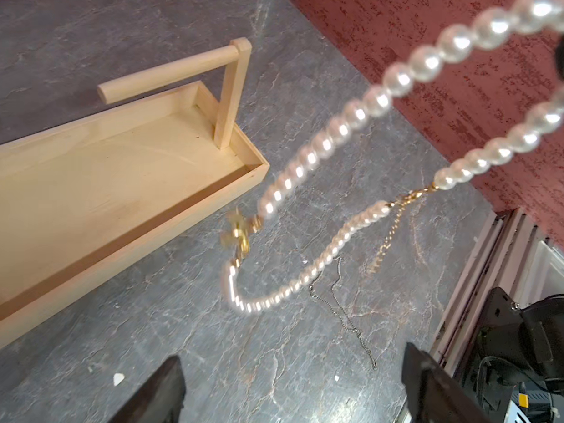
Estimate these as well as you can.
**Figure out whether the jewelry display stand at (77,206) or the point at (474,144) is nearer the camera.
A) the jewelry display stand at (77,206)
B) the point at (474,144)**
A

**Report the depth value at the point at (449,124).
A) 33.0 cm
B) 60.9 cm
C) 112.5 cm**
B

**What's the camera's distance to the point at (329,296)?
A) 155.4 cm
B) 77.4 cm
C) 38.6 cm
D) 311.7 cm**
C

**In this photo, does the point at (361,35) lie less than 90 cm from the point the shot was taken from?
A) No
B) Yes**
B

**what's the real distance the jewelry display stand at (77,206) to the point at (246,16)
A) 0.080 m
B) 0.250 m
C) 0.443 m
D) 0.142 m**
C

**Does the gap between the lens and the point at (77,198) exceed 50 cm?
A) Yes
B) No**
B

